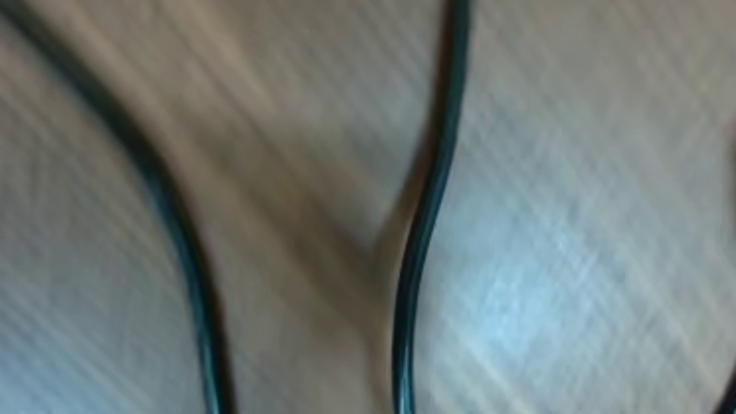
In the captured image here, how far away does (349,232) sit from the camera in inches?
5.79

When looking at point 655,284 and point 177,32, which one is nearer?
point 177,32

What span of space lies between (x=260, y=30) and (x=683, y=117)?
4.06 inches

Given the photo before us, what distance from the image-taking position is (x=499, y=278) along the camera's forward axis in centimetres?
15.3

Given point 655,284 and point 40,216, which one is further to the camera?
point 655,284

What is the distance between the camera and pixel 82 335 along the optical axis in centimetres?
14.2

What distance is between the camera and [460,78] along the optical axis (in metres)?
0.147

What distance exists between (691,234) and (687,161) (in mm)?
19

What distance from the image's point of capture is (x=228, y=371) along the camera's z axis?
0.480ft

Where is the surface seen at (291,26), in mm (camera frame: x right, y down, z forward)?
(-15, -38, 141)

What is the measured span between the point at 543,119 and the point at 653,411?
8.4 centimetres

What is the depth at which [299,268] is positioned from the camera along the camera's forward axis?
0.480 ft

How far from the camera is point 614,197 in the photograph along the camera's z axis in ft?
0.508

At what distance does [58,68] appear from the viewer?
136 millimetres

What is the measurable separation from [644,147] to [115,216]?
123mm

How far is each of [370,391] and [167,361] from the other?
0.152 ft

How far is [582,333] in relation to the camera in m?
0.158

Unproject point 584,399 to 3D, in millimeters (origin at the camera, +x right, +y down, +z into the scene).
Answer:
(57, 50, 159)

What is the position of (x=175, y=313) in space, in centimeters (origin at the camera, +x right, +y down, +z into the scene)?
(-4.2, 2.4, 14.4)

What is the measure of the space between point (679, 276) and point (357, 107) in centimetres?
9.4
